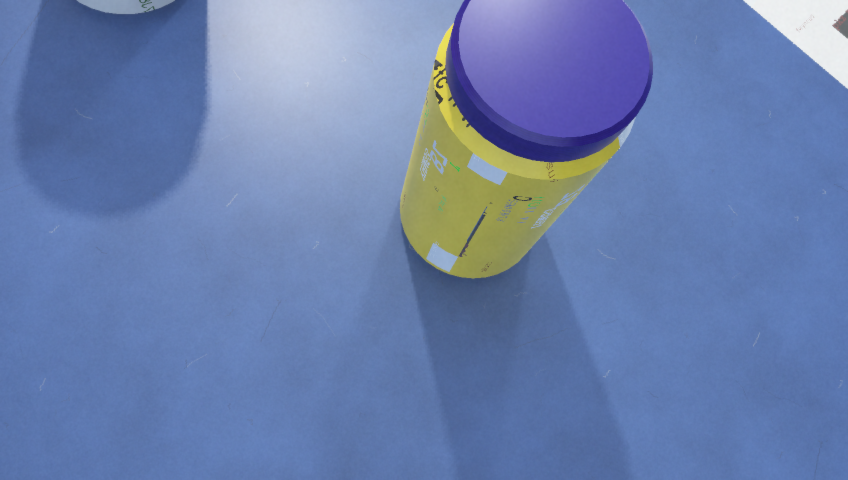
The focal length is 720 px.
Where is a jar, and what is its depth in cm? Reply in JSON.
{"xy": [519, 125], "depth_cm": 20.4}
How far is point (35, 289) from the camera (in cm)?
31.6
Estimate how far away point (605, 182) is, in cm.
36.6
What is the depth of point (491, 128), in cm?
20.9
